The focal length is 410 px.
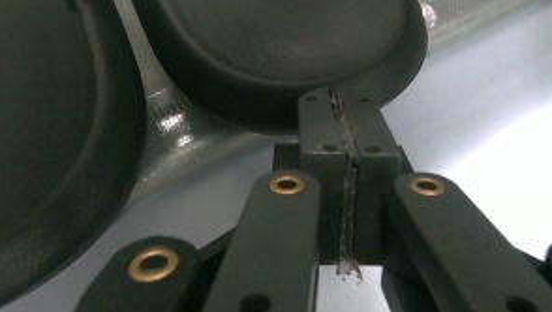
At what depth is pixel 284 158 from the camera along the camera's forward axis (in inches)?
3.68

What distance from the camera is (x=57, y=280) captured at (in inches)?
4.71

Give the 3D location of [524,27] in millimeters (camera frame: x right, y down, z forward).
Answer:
(105, -54, 162)

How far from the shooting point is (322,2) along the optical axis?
121 mm

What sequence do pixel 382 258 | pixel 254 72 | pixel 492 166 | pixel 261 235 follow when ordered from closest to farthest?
pixel 261 235 < pixel 382 258 < pixel 254 72 < pixel 492 166

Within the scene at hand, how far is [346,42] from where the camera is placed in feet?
0.374

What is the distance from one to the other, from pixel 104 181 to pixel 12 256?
0.023 metres

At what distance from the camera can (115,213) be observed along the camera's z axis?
0.333 ft

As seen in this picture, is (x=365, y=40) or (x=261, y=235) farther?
(x=365, y=40)

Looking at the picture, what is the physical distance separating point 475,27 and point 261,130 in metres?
0.107

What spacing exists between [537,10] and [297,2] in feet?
0.389

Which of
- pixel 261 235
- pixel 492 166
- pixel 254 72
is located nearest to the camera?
pixel 261 235

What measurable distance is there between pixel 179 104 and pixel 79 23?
0.037 m

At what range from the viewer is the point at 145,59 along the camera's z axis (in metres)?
0.144

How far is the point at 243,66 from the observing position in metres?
0.110

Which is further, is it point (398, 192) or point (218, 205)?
point (218, 205)

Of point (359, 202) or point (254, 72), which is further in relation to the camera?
point (254, 72)

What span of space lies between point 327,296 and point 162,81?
8.8 cm

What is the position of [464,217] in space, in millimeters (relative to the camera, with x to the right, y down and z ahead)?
(31, 10, 66)

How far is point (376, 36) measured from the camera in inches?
4.52

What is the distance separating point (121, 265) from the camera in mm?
62

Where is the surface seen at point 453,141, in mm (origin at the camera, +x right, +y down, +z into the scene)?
(62, -5, 137)

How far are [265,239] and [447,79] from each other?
117 mm
